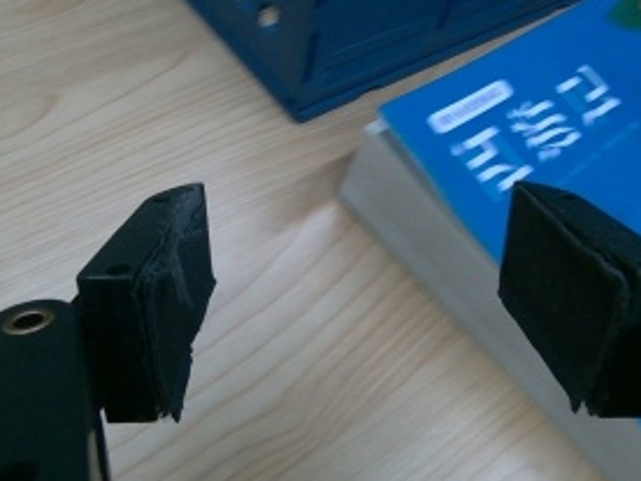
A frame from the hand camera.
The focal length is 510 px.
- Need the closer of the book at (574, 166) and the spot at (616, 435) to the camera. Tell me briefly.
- The spot at (616, 435).
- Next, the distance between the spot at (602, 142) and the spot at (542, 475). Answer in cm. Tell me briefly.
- Straight line: 13.1 cm.
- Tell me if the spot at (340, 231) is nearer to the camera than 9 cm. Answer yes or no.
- No.
